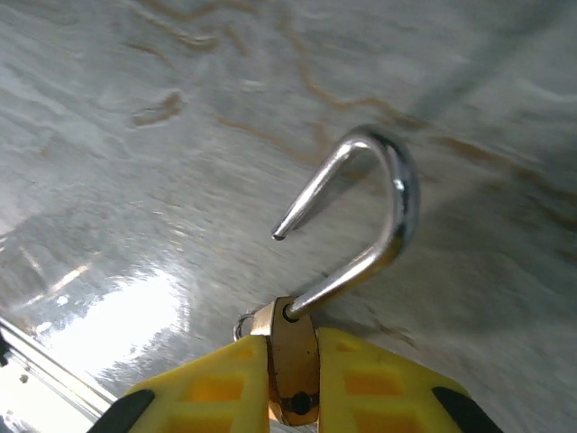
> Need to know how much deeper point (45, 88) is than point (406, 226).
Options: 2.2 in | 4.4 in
2.2 in
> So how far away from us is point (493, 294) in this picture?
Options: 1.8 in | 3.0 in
3.0 in
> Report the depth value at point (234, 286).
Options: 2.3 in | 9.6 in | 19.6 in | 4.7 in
4.7 in
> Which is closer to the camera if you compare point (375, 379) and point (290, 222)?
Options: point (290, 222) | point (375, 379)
point (375, 379)
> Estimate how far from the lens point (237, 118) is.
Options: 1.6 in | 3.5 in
3.5 in
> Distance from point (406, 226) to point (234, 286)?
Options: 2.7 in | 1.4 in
2.7 in
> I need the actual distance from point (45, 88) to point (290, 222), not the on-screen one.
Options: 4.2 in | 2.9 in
4.2 in
